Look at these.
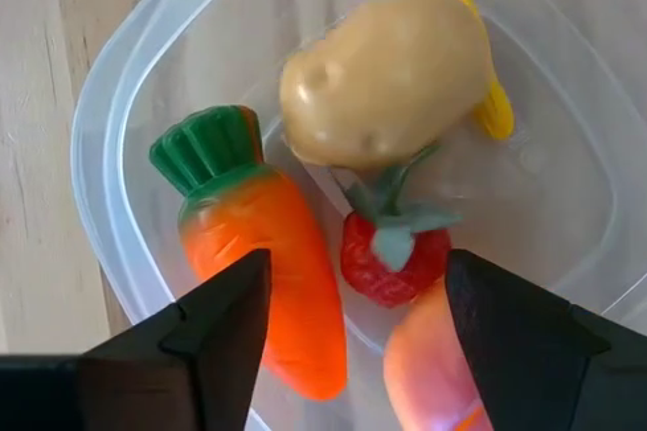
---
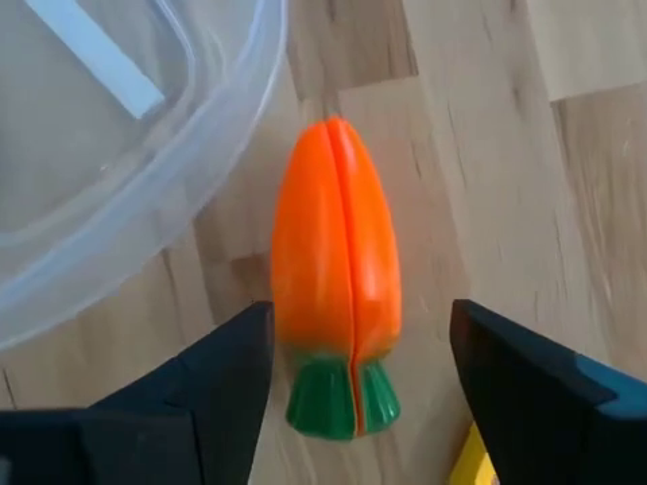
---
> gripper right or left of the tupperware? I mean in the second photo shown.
right
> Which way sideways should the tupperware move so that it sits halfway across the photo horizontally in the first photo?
left
